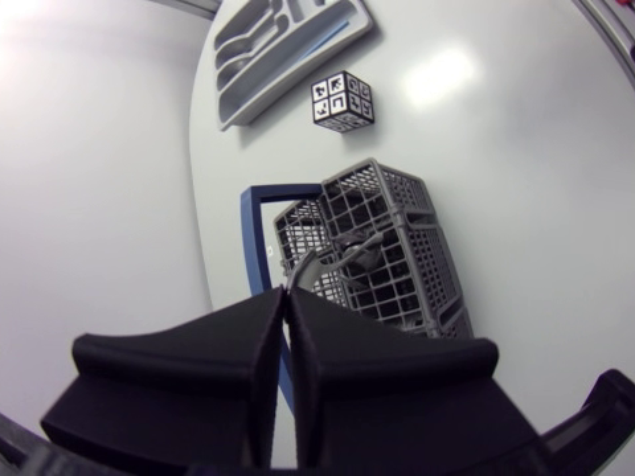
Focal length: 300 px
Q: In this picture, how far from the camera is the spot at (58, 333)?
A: About 16.6 in.
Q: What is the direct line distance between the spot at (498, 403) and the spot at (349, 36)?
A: They're about 17.6 in apart.
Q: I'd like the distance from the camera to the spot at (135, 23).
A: The depth is 28.6 in.
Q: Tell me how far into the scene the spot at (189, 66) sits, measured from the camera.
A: Estimated at 34.2 in.
